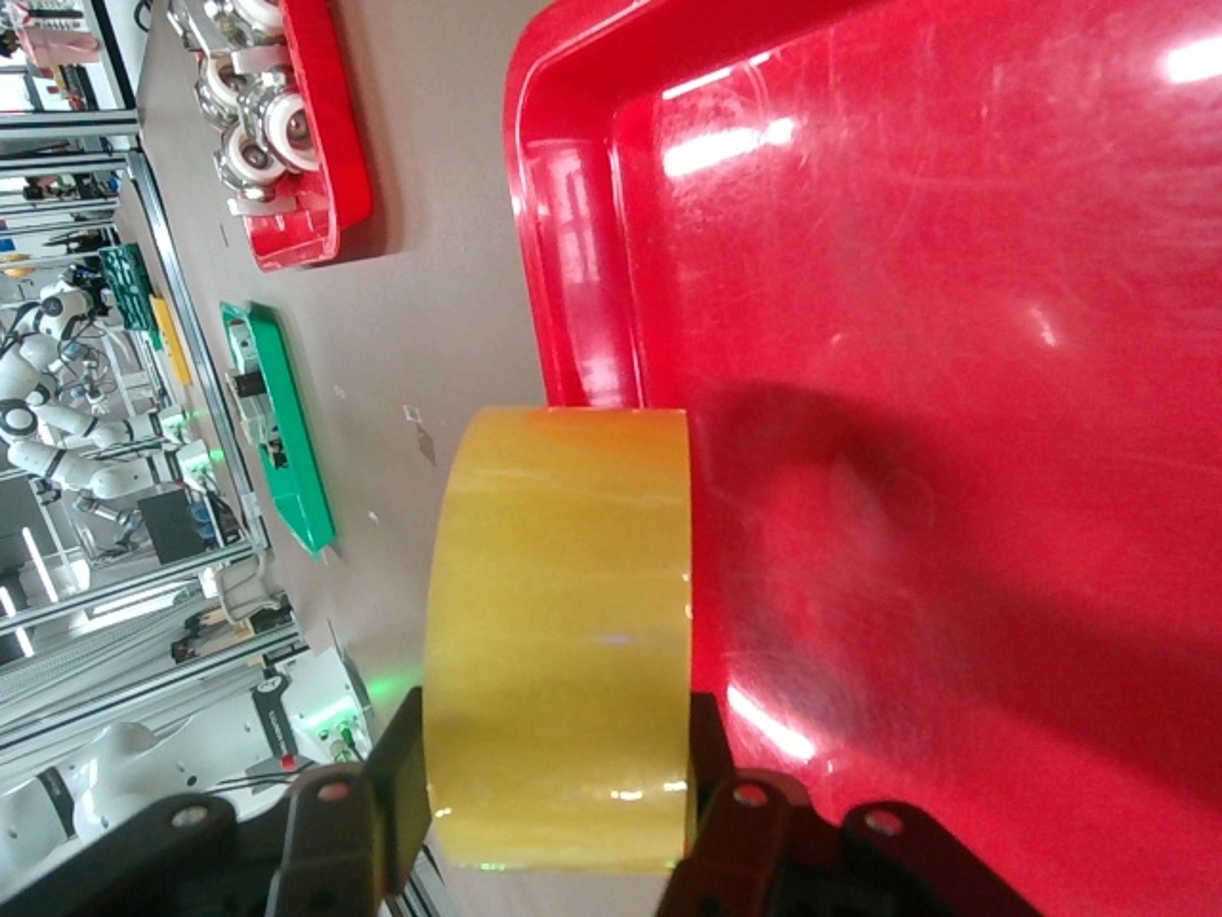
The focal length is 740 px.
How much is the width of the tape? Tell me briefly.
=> Width-wise, the tape comes in at 46mm.
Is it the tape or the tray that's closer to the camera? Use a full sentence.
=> Between the tray and the tape, the nearer to the camera turns out to be the tape.
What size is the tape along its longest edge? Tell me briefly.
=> The estimated length of the tape is 88mm.
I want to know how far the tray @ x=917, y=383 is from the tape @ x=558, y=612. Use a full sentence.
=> A straight line from the tray to the tape would be 106mm long.
